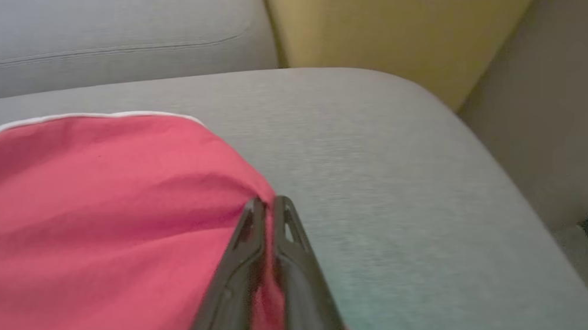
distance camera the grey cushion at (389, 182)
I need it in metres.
The grey cushion at (389, 182) sits about 0.199 m away.
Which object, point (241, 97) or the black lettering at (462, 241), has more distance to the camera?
No black lettering in view, so I can't say.
